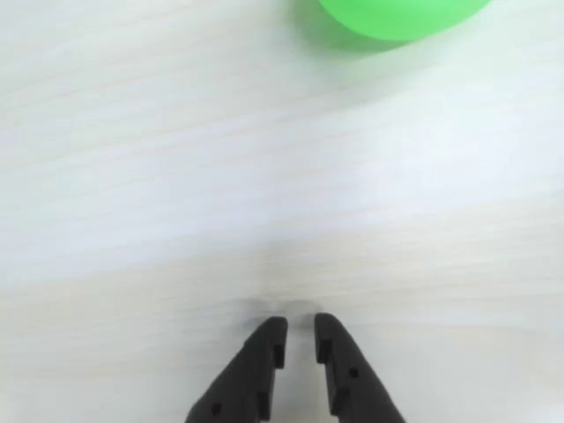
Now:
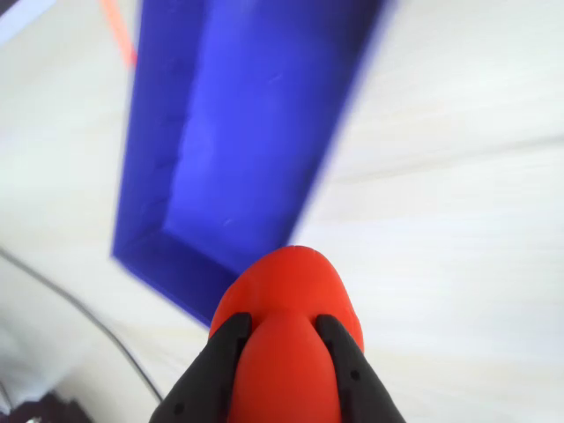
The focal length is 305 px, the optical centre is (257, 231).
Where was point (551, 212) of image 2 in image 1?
[36, 118]
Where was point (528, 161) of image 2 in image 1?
[17, 65]
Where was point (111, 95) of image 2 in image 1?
out of view
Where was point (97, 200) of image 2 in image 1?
out of view
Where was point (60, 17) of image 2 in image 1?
out of view
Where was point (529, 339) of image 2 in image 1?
[34, 277]
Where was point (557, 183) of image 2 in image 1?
[40, 85]
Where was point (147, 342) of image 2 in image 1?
out of view
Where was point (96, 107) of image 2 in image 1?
out of view
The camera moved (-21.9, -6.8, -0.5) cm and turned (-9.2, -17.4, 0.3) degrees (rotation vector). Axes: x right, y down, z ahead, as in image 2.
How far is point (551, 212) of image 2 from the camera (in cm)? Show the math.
Same point in image 1: (36, 118)
Lens distortion: small
Without the rotation = (36, 118) rotated by (9.2, 17.4, -0.3) degrees = (145, 82)
Parallax in x = 145 - 551 = -406 px
Pixels from centre = 145 - 257 = -112 px
Depth = (focal length * move right - pixels from centre * move ahead) / parallax = (305 * (-21.9) - (-112) * (-0.5)) / (-406) = (-6679.5 - 56) / (-406) = -6735.5 / (-406) = 16.6 cm
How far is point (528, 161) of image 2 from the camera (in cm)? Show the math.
Same point in image 1: (17, 65)
Lens distortion: small
Without the rotation = (17, 65) rotated by (9.2, 17.4, -0.3) degrees = (126, 32)
Parallax in x = 126 - 528 = -402 px
Pixels from centre = 126 - 257 = -131 px
Depth = (focal length * move right - pixels from centre * move ahead) / parallax = (305 * (-21.9) - (-131) * (-0.5)) / (-402) = (-6679.5 - 65.5) / (-402) = -6745 / (-402) = 16.8 cm
